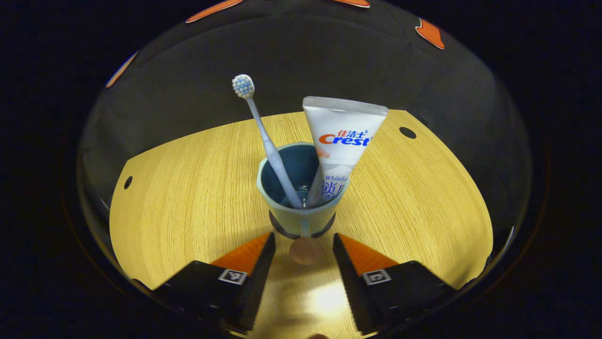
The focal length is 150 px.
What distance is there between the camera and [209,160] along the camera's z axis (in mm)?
290

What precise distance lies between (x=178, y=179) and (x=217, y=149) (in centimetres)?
12.8

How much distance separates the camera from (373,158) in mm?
272

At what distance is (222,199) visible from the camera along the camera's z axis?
9.10 inches

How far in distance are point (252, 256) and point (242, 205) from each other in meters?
0.149

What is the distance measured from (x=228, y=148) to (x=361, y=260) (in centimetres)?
34.3

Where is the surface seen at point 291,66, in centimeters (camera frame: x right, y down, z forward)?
(-2.2, -27.1, 26.0)

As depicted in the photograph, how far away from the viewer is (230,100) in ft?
0.993

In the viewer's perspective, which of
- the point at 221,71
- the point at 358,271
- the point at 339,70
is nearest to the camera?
the point at 358,271

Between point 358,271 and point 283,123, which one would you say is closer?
point 358,271

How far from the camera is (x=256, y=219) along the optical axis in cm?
21.0

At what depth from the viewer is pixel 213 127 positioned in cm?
36.4

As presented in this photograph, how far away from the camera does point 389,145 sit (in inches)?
11.84

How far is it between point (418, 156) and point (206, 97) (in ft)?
1.792

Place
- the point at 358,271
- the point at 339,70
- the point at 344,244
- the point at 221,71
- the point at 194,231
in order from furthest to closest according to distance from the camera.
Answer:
the point at 339,70
the point at 221,71
the point at 194,231
the point at 344,244
the point at 358,271

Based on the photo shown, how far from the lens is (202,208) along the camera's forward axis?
0.706ft

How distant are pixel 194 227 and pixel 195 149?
0.234 meters

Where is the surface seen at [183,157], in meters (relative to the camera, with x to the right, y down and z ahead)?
(-0.304, -0.039, 0.296)

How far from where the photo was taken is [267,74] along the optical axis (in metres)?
0.266

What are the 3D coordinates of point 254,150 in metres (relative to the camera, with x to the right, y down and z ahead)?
(-0.100, -0.050, 0.307)

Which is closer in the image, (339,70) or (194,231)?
(194,231)

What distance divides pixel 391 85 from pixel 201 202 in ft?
1.990
